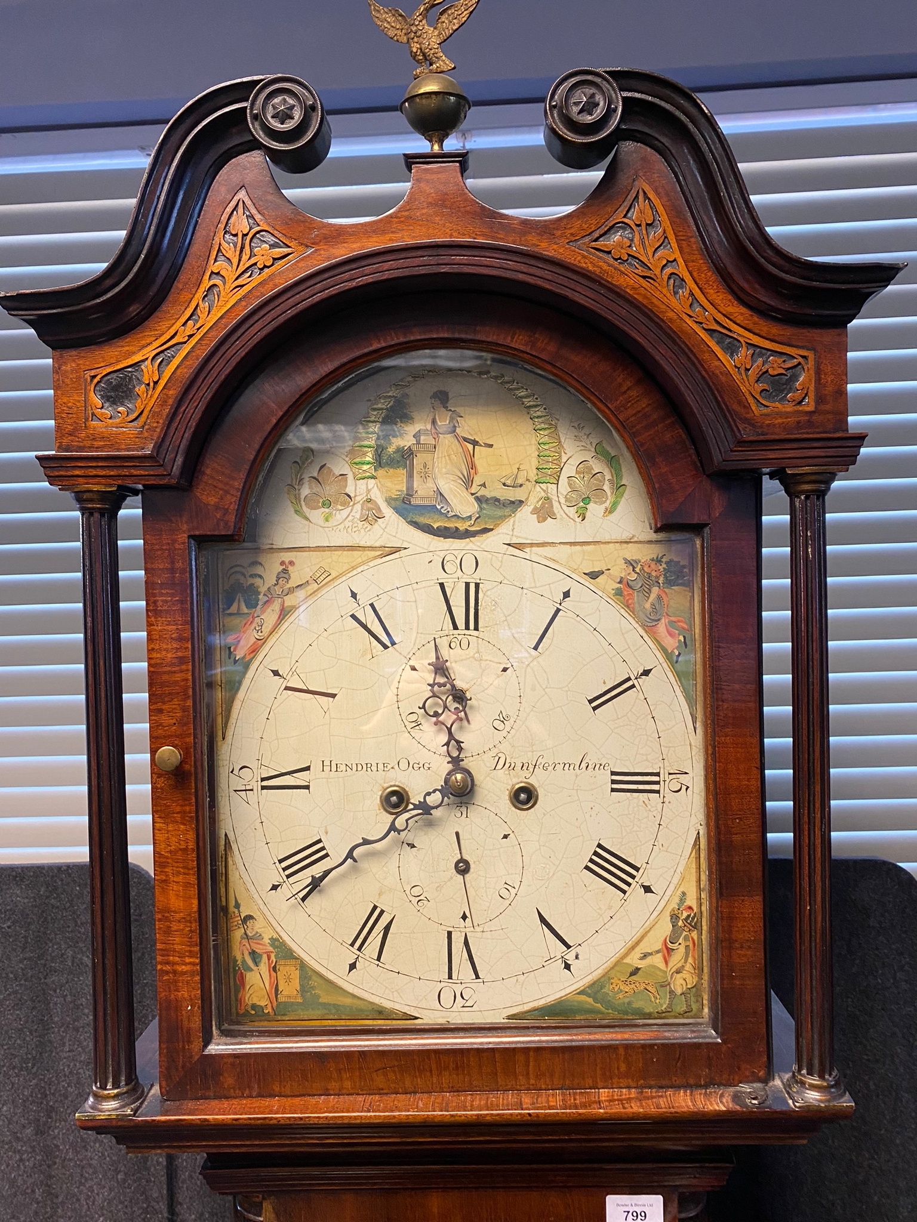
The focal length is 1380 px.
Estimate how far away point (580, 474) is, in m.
0.925
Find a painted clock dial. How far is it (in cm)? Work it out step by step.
Pixel: (459, 718)
Endpoints: (434, 351), (473, 1021)
Size in pixels = √((473 − 434)² + (1021 − 351)²) = 671 px
True size ≈ 44.9 cm
Distance = focal length × true size / size in pixels = 1380 × 44.9 / 671 = 92.3 cm
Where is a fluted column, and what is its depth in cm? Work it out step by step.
Pixel: (108, 810)
Endpoints: (98, 488), (117, 1108)
Size in pixels = √((117 − 98)² + (1108 − 488)²) = 620 px
True size ≈ 40.2 cm
Distance = focal length × true size / size in pixels = 1380 × 40.2 / 620 = 89.5 cm
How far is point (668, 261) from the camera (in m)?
0.887
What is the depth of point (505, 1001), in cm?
91.3
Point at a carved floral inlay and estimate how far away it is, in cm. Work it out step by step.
Pixel: (677, 287)
Endpoints: (614, 216), (812, 410)
Size in pixels = √((812 − 614)² + (410 − 216)²) = 277 px
True size ≈ 17.8 cm
Distance = focal length × true size / size in pixels = 1380 × 17.8 / 277 = 88.7 cm
